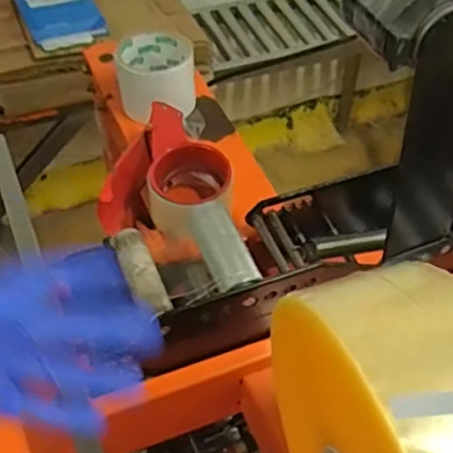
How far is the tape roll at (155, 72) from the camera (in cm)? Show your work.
Edges: (144, 32), (144, 125)
True size ≈ 11.0 cm
Size in pixels = 125 − 32 = 93 px
Focal length ≈ 650 px
Depth = focal length × true size ÷ size in pixels = 650 × 11.0 ÷ 93 = 76.9 cm
